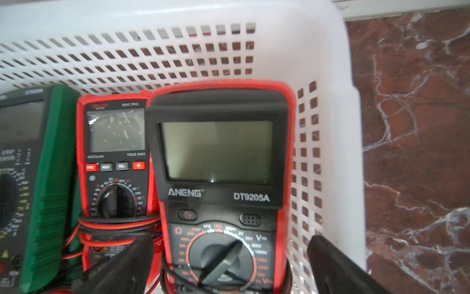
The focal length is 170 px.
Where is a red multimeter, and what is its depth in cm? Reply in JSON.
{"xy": [119, 203], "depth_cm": 15.3}
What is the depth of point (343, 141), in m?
0.095
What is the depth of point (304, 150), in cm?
12.5
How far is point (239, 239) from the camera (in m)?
0.106
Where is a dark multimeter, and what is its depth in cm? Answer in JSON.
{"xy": [219, 127], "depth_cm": 9.3}
